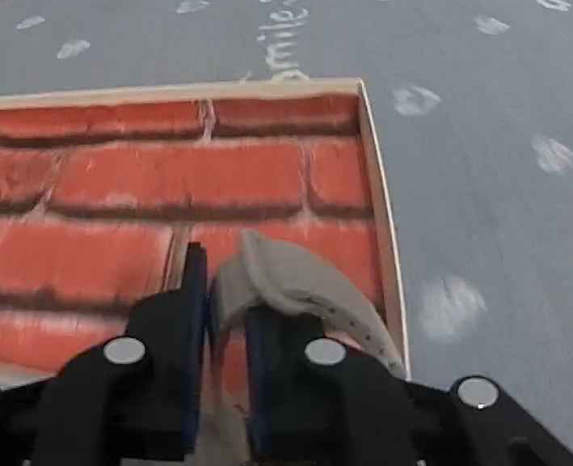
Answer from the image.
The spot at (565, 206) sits 30.0 cm from the camera.
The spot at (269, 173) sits 33.8 cm from the camera.
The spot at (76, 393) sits 6.6 cm from the camera.
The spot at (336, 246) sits 29.5 cm from the camera.
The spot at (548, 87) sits 38.6 cm from the camera.
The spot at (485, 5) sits 49.1 cm from the camera.
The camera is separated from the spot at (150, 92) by 36.1 cm.
